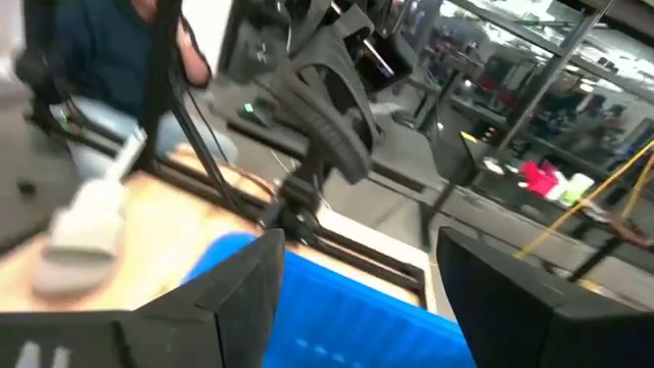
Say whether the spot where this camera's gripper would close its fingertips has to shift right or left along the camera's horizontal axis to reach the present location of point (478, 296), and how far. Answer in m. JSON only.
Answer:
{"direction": "right", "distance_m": 0.025}

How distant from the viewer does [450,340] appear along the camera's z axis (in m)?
0.491

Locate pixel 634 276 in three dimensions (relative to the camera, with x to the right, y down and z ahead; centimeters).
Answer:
(342.9, 105.3, 375.6)

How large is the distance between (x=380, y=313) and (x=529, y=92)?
380.8cm

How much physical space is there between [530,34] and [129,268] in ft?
12.965

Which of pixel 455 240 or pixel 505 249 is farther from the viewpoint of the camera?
pixel 505 249

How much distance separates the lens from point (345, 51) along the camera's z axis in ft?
0.971

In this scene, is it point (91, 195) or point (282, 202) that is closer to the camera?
point (91, 195)

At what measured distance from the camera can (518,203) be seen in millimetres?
3719

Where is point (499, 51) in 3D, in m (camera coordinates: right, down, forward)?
(1.739, -1.391, 3.460)

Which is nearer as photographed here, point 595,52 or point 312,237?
point 312,237

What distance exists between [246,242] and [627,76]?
4266 mm

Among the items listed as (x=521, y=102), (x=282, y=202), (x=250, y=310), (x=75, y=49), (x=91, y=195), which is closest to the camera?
(x=250, y=310)

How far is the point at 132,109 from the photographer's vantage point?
4.496ft

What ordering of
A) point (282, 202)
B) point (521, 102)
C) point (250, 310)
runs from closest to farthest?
point (250, 310)
point (282, 202)
point (521, 102)

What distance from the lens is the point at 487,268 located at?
76 mm

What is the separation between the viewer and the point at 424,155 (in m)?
1.259

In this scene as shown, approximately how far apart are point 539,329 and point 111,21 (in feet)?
5.570

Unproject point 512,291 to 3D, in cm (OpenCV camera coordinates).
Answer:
(3.7, 2.2, 6.8)

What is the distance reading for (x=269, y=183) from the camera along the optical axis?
36.83 inches

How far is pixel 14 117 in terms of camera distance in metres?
2.044

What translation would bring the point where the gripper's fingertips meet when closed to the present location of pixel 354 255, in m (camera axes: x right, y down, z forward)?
(0.041, 0.158, 0.722)

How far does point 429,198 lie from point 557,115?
170.9cm

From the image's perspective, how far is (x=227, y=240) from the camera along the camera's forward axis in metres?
0.435

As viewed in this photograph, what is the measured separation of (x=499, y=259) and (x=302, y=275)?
42.8 centimetres

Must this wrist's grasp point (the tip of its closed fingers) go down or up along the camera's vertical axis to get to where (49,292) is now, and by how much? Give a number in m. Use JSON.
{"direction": "down", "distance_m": 0.138}

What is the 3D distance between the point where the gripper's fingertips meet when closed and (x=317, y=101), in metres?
0.192
